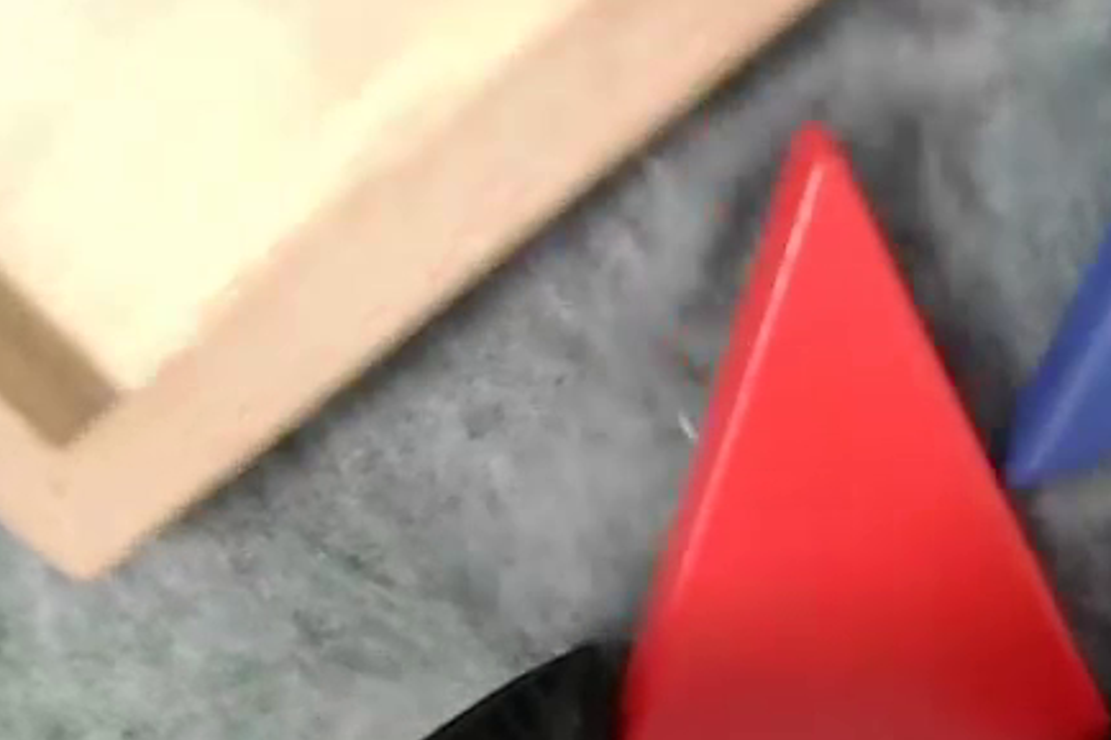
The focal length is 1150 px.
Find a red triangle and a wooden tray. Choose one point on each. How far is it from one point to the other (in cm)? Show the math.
Red triangle: at (861, 687), depth ≈ 10.4 cm
Wooden tray: at (203, 144), depth ≈ 9.2 cm
Difference in the image plane ≈ 7.0 cm
Depth difference = 10.4 - 9.2 = 1.2 cm
Straight-line distance = √(difference in the image plane² + depth difference²) = √(7.0² + 1.2²) = 7.1 cm
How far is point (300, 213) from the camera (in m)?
0.094
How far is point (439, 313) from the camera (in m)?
0.101
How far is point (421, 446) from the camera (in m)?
0.107
